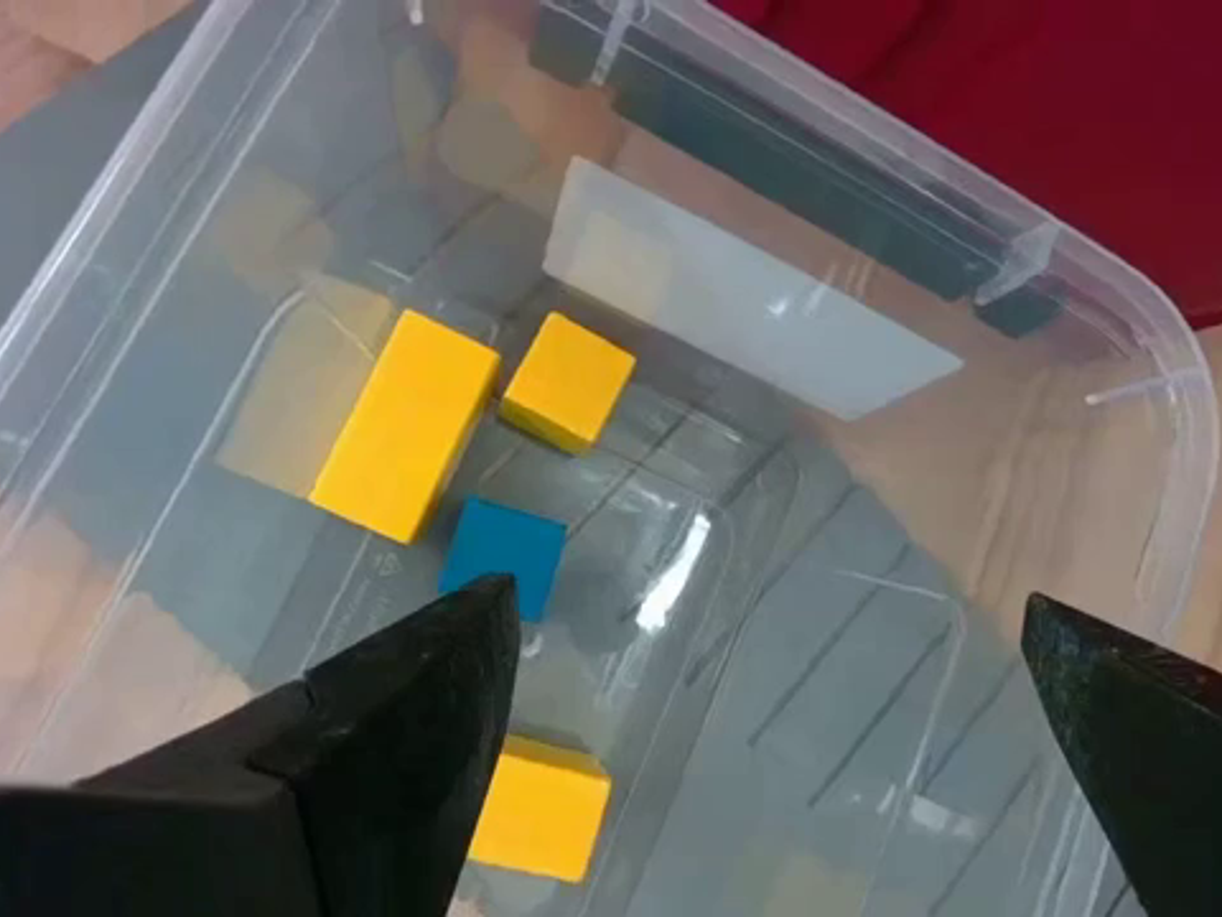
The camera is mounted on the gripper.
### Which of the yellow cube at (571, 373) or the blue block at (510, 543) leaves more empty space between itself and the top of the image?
the blue block

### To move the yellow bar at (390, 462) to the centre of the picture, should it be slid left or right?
right

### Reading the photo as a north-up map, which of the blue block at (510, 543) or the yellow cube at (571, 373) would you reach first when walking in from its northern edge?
the yellow cube

